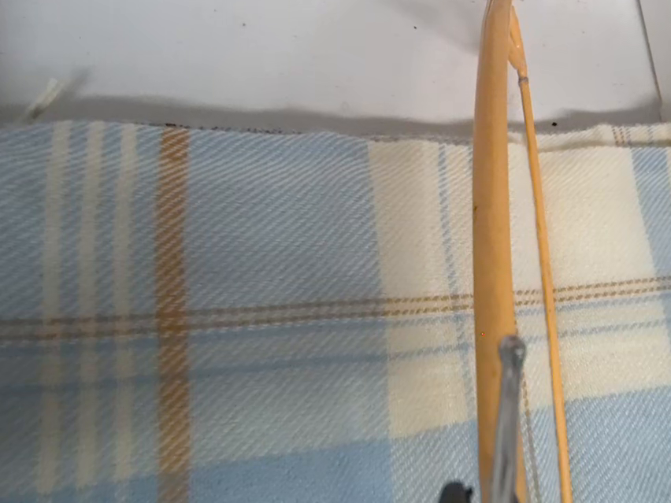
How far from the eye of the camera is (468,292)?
225 mm

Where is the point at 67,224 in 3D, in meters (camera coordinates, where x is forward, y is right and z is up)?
(0.207, -0.084, 0.010)

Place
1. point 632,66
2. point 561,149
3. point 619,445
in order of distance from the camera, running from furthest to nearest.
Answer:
point 632,66
point 561,149
point 619,445

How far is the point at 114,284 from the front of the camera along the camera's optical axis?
0.210 m

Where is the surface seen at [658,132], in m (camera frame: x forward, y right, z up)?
(0.251, 0.173, 0.060)

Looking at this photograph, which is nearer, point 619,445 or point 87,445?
point 87,445

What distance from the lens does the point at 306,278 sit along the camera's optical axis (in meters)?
0.215

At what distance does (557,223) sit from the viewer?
232 millimetres

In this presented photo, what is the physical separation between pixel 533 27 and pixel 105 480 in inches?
10.95

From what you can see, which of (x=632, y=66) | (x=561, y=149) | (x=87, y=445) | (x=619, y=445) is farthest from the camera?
(x=632, y=66)

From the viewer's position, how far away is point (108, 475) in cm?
20.0

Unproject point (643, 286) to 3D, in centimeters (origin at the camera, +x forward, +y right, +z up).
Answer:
(23.4, 15.0, -1.7)

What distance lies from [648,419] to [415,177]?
0.153 m

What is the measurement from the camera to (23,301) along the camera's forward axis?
0.204 metres

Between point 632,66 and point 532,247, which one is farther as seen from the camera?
point 632,66

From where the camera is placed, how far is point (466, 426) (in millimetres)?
217

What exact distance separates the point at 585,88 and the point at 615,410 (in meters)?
0.172

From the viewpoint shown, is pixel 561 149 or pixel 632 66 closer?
pixel 561 149

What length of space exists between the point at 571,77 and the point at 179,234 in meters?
0.221

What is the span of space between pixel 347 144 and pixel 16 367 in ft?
0.419

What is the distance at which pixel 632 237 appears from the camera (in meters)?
0.237

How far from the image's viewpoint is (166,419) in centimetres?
20.5

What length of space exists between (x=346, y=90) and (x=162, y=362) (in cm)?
13.7
